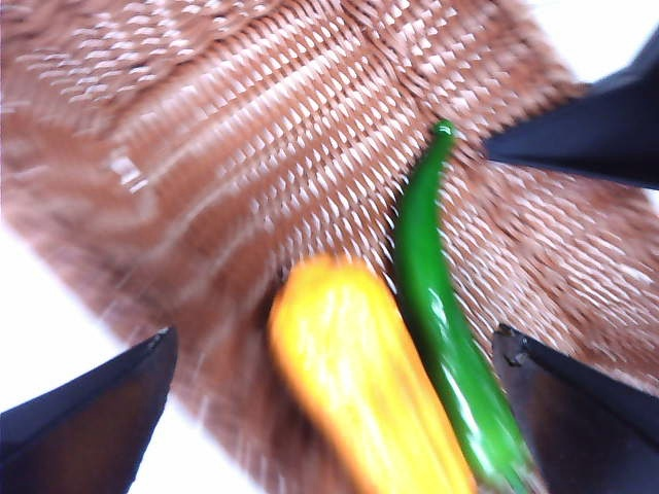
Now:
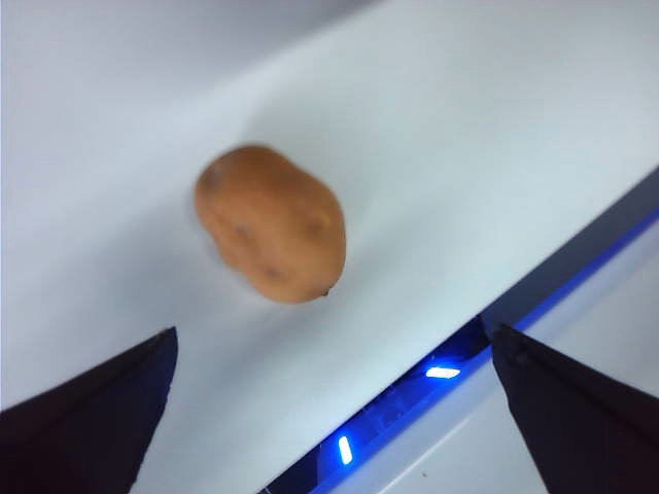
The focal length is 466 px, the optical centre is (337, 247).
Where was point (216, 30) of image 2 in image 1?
hidden
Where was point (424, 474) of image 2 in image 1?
out of view
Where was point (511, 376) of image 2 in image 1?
on the gripper
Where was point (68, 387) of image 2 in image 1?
on the gripper
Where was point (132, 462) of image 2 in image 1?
on the gripper
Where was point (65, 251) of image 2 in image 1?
out of view
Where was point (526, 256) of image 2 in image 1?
out of view
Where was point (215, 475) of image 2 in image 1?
out of view
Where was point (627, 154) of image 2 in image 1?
out of view
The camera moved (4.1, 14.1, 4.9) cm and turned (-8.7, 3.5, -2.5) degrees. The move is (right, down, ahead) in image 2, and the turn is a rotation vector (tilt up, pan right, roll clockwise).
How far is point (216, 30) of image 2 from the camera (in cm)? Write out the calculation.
Match in image 1: hidden, so can't triangulate
Depth by eye ≈ 30.1 cm
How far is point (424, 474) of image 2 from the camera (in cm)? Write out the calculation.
Match in image 1: out of view, so can't triangulate
Depth by eye ≈ 27.2 cm
